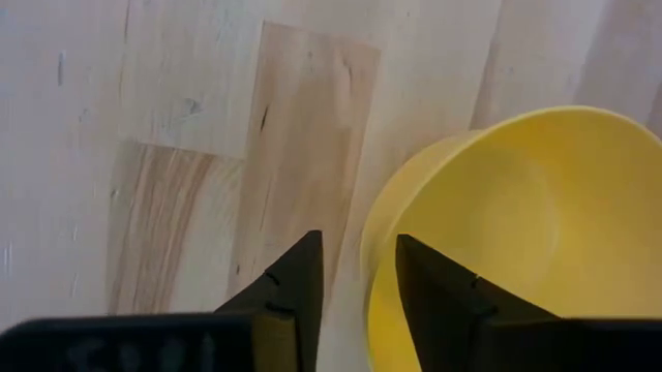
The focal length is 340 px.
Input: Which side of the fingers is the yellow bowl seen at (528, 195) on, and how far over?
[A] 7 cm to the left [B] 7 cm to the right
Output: B
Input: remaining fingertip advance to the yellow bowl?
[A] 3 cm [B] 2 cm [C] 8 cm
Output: A
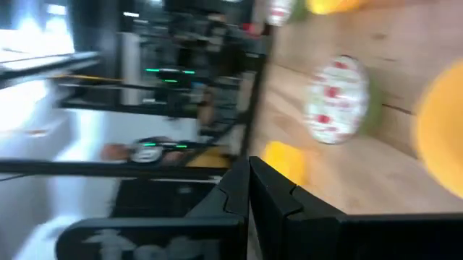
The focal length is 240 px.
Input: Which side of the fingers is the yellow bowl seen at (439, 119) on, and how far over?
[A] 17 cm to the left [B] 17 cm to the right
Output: B
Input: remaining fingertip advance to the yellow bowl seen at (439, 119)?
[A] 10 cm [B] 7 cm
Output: A
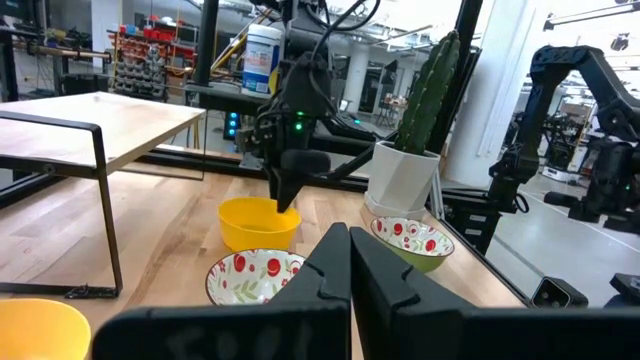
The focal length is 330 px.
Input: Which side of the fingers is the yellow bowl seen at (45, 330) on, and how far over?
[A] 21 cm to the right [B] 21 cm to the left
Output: B
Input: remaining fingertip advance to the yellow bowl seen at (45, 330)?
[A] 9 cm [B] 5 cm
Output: A
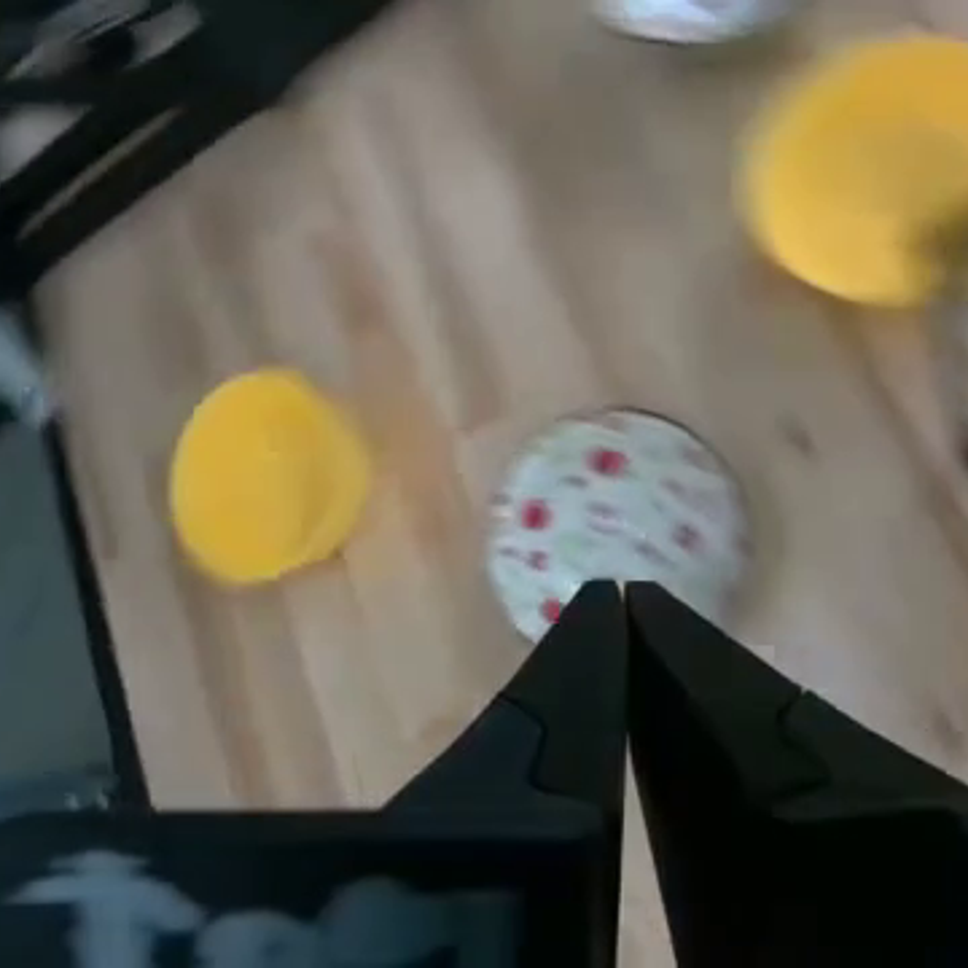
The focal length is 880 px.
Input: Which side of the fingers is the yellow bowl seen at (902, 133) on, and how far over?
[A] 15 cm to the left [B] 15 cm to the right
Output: B
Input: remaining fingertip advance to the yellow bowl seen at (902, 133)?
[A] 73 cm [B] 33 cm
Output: B
